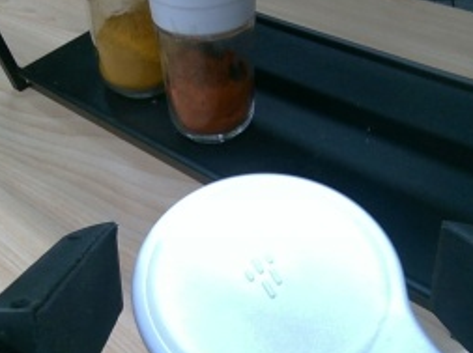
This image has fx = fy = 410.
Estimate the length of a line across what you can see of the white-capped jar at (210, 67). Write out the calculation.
True size ≈ 5.3 cm
Edge pixels: (163, 67), (251, 67)
Size in pixels = 251 − 163 = 88 px
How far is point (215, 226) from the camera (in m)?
0.096
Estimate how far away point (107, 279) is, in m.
0.090
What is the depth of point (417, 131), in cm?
28.6
